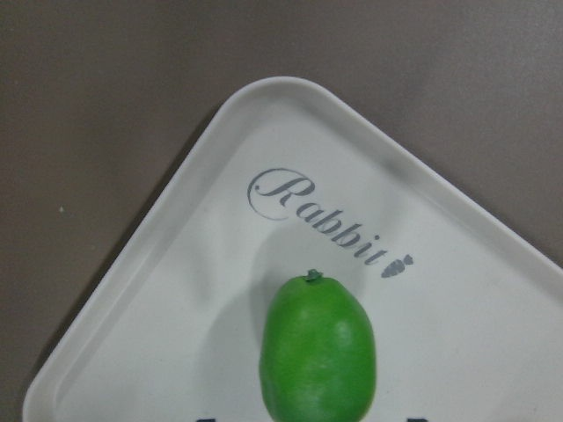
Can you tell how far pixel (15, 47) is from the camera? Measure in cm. 18.4 centimetres
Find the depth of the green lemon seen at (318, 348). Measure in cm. 14.8 centimetres
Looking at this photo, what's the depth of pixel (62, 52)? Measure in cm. 18.6 centimetres
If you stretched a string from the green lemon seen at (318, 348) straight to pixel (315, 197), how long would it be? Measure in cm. 7.6 centimetres
